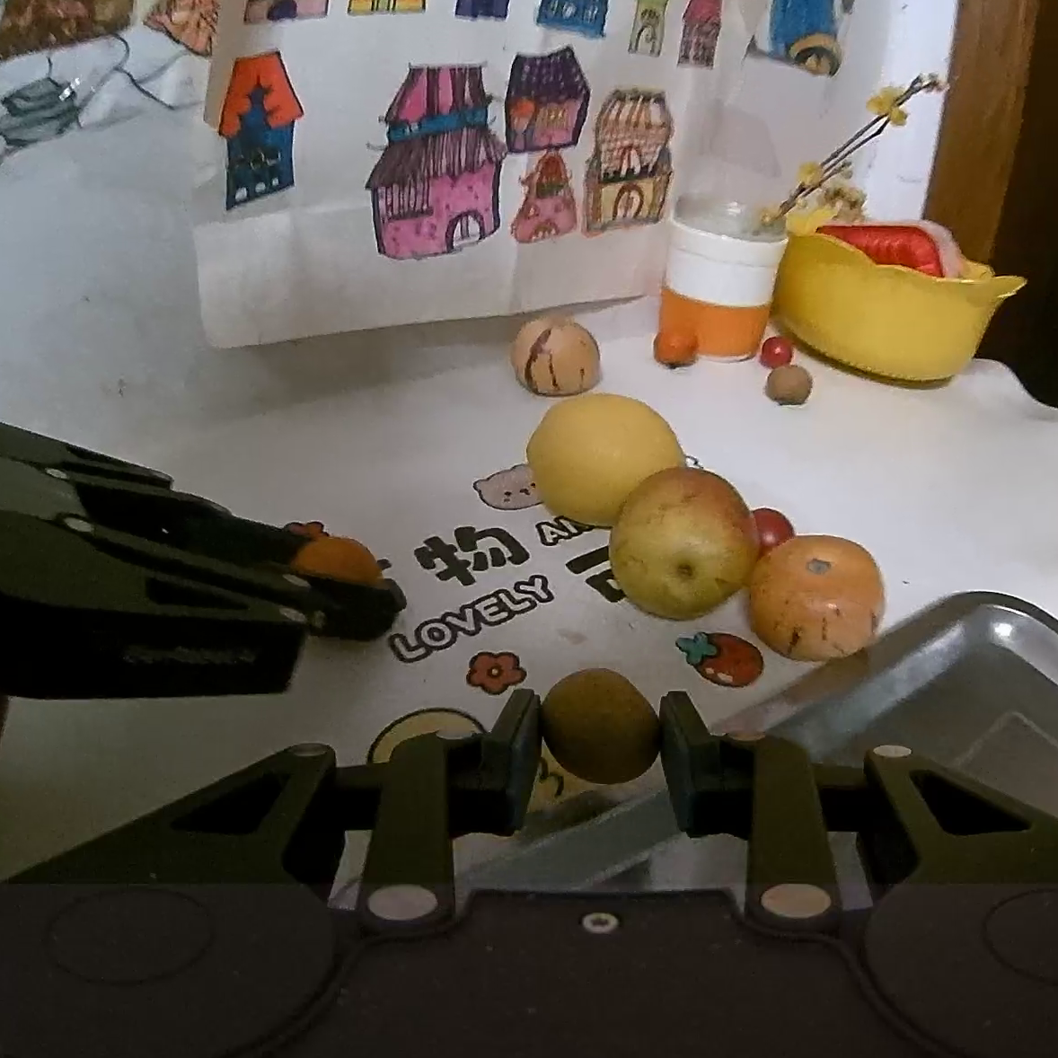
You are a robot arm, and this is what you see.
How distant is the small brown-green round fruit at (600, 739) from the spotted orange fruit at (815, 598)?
0.11 m
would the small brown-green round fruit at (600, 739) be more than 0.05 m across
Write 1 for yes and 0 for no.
0
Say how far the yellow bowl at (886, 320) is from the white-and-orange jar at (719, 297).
0.12 m
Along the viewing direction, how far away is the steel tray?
0.21 m
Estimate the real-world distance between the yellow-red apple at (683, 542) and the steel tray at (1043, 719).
0.16 m
